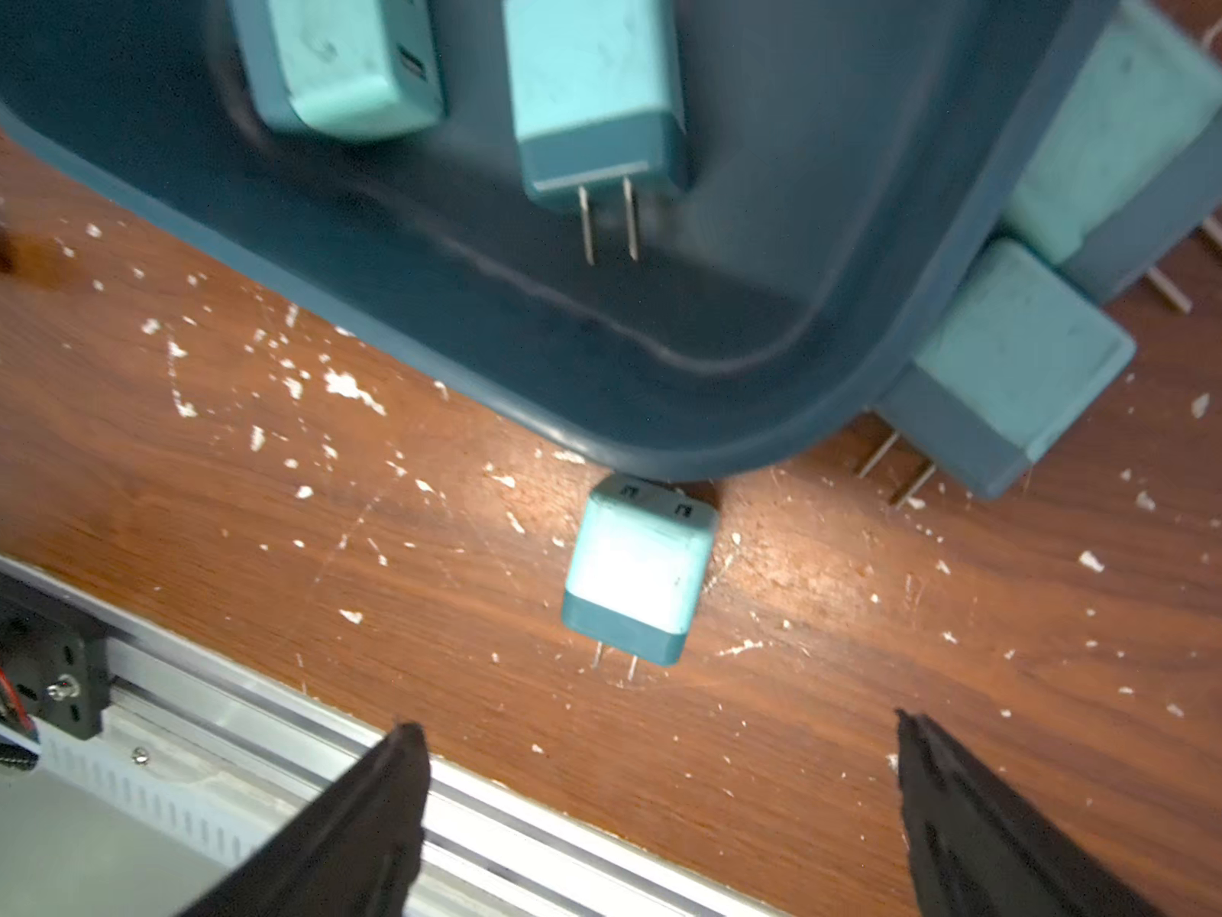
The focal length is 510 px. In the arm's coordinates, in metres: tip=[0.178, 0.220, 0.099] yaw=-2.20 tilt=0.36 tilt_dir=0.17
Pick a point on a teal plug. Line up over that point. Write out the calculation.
Teal plug: pixel (645, 539)
Where the gripper would land: (716, 565)
Gap right in the picture ≈ -0.017 m
Gap up in the picture ≈ 0.017 m
Picture right, in the arm's axes = (cos(yaw), sin(yaw)) = (cos(-2.20), sin(-2.20)) = (-0.589, -0.808)
Picture up, in the arm's axes = (-sin(yaw), cos(yaw)) = (0.808, -0.589)
Move = gap right × picture right + gap up × picture up = -0.017 × (-0.589, -0.808) + 0.017 × (0.808, -0.589) = (0.024, 0.004) m
Target = tip + move = (0.178, 0.220) + (0.024, 0.004) = (0.202, 0.224) m
Length of the move = √(0.024² + 0.004²) = 0.024 m
Lined up before moving (within 0.02 m)? 0.024 ≥ 0.02, so no
